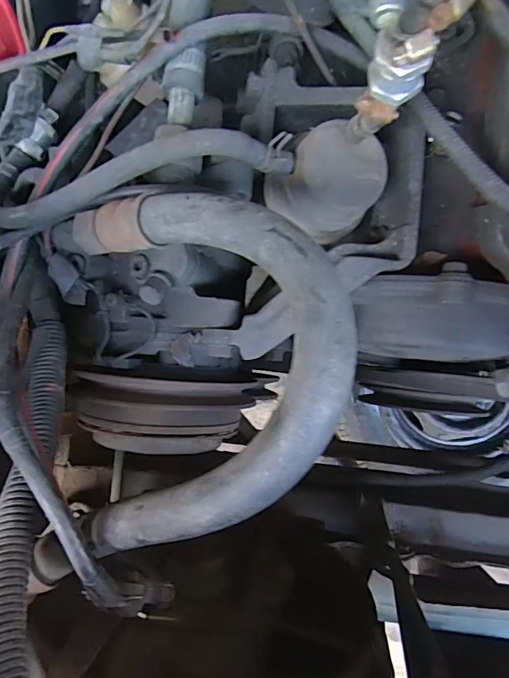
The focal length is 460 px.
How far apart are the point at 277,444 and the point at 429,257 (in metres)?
0.188

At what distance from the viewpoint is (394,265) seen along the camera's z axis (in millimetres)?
264

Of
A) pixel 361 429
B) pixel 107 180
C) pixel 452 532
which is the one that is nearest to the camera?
pixel 107 180

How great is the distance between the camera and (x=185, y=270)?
0.263 metres

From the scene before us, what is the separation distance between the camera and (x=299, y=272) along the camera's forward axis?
0.557 ft

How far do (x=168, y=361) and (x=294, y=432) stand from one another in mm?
155

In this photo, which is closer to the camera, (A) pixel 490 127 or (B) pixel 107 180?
(B) pixel 107 180

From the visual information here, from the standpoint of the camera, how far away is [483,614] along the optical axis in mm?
505

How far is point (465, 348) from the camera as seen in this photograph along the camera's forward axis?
0.265m

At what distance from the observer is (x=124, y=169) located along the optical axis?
0.230 metres

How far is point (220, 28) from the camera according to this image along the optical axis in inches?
9.89

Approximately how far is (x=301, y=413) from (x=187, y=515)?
6.7cm

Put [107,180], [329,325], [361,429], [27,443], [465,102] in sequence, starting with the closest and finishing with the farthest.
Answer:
[329,325], [27,443], [107,180], [465,102], [361,429]

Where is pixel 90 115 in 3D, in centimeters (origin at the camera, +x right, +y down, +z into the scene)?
(-9.4, -12.7, 26.3)

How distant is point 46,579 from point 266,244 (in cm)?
19.7

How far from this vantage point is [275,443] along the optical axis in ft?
0.529

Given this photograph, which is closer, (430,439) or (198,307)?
(198,307)

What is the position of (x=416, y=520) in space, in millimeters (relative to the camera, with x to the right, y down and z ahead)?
(169, 189, 481)

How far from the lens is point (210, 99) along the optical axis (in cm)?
38.5

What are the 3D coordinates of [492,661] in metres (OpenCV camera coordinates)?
(0.288, 0.391, 0.560)

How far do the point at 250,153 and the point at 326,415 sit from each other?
148 mm

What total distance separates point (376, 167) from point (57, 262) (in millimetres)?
193

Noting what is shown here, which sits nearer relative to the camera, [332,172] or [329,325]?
[329,325]
